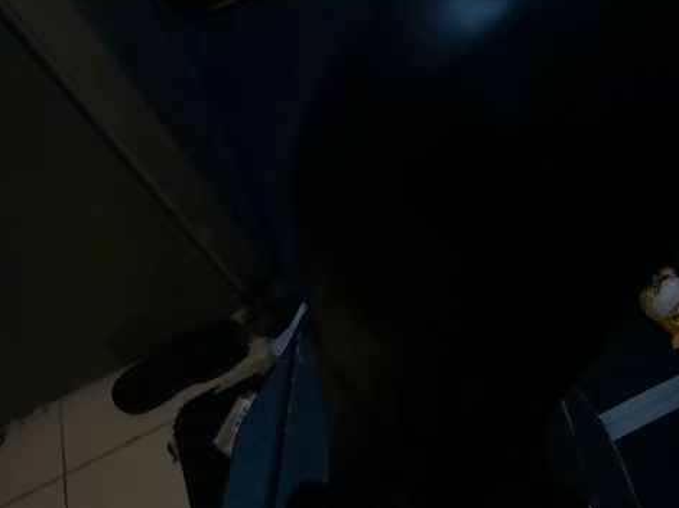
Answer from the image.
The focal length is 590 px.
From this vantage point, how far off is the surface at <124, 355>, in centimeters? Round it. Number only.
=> 91
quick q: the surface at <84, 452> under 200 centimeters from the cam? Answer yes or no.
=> Yes.
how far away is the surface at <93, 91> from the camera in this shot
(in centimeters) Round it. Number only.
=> 58
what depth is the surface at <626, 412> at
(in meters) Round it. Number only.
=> 0.67
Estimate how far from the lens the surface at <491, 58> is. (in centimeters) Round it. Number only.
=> 4
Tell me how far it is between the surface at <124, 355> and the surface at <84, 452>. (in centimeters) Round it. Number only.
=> 15
